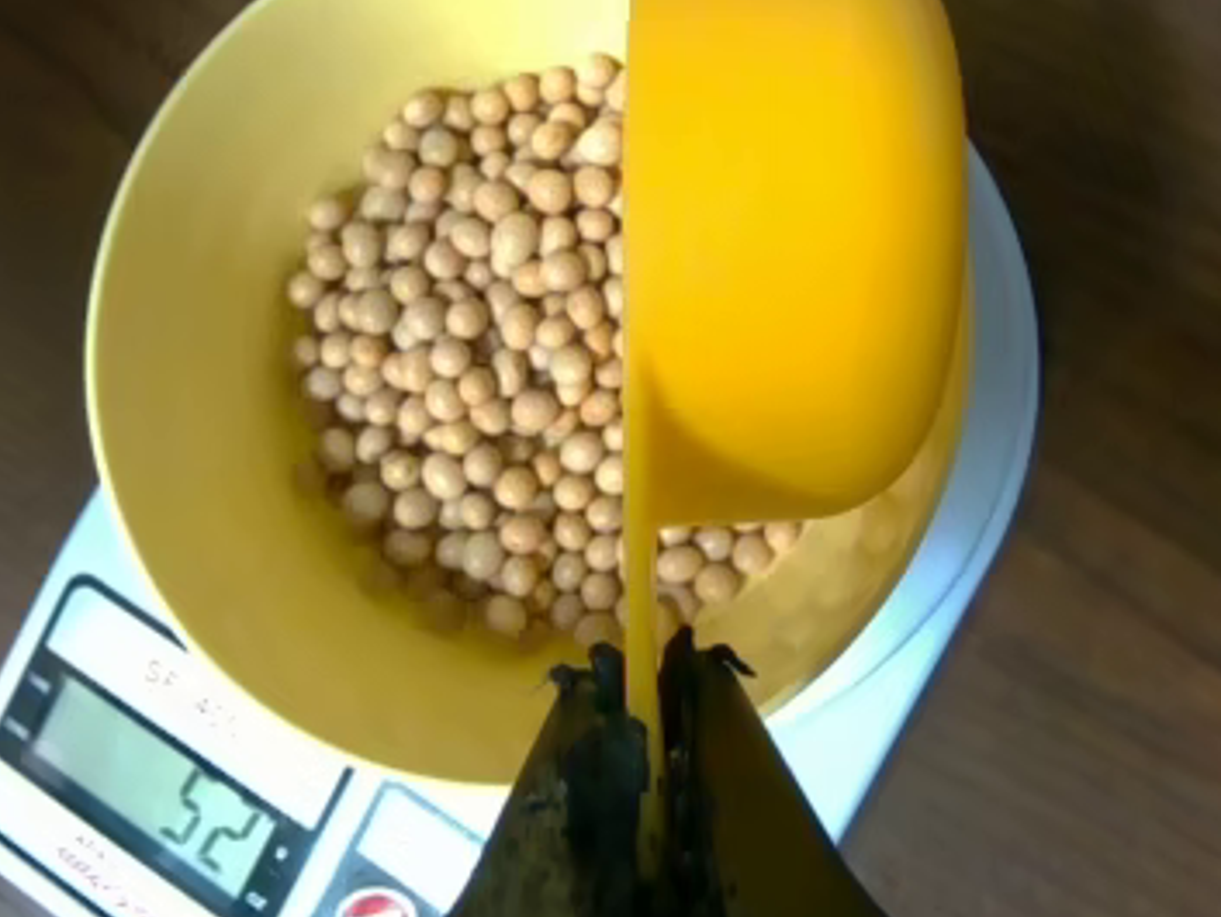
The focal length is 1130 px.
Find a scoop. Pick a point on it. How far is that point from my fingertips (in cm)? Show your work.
Where the fingertips would meet: pixel (616, 774), depth ~ 9.5 cm
Scoop: pixel (793, 181), depth ~ 9.2 cm
Forward = object depth - fingertip depth = 9.2 - 9.5 = -0.3 cm
Right of the fingertips ~ 1.5 cm
Down from the fingertips ~ -5.0 cm
Distance = sqrt(forward**2 + right**2 + down**2) = sqrt((-0.3)**2 + 1.5**2 + (-5.0)**2) = 5.2 cm
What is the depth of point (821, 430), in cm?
9.7
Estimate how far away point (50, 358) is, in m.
0.25
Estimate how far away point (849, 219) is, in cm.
9.3
